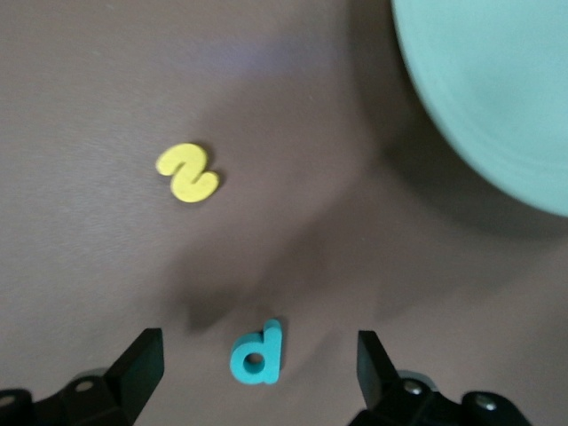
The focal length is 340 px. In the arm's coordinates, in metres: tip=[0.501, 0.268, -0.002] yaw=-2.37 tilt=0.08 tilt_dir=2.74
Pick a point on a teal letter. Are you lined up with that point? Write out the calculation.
Teal letter: pixel (263, 345)
Spot straight below the gripper: (263, 339)
Gap right in the picture ~ 0.000 m
Gap up in the picture ~ -0.003 m
Picture right, in the arm's axes = (cos(yaw), sin(yaw)) = (cos(-2.37), sin(-2.37)) = (-0.717, -0.697)
Picture up, in the arm's axes = (-sin(yaw), cos(yaw)) = (0.697, -0.717)
Move = gap right * picture right + gap up * picture up = 0.000 * (-0.717, -0.697) + (-0.003) * (0.697, -0.717) = (-0.002, 0.002) m
Goal = tip + move = (0.501, 0.268) + (-0.002, 0.002) = (0.499, 0.270) m
Distance to move = sqrt((-0.002)**2 + 0.002**2) = 0.003 m
Lined up (within 0.02 m)? 0.003 < 0.02, so yes
